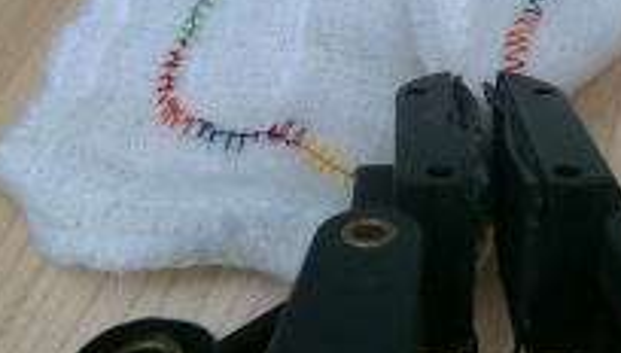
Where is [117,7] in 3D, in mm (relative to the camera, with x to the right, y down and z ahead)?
(-38, -34, 141)

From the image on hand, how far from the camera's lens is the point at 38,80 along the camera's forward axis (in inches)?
5.87

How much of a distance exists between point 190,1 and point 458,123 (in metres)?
0.065

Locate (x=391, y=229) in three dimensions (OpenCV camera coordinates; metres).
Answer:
(0.009, 0.006, 0.075)

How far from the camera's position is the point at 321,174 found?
10.6cm

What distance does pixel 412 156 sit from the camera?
0.273ft

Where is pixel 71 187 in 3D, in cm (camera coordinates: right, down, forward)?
(-4.1, 0.2, 12.5)

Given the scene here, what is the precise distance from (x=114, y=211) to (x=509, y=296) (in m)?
0.069

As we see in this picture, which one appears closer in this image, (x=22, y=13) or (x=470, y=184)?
(x=470, y=184)

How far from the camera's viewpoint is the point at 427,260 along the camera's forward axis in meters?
0.080

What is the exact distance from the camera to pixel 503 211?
3.54 inches

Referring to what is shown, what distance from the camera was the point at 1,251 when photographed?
137 mm

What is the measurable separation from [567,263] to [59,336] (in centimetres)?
9.2

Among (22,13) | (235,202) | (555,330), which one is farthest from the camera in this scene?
(22,13)

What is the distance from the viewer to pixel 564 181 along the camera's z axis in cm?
7.3

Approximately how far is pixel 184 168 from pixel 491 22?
0.182 ft

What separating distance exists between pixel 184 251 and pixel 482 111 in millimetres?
51

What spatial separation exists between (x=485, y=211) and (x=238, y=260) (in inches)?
1.51

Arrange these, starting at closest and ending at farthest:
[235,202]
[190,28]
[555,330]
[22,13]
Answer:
[555,330], [235,202], [190,28], [22,13]

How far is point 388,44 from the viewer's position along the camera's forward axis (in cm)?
11.2

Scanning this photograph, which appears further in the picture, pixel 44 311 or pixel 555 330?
pixel 44 311

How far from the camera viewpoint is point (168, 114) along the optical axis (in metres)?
0.117

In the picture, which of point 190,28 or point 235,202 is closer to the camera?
point 235,202
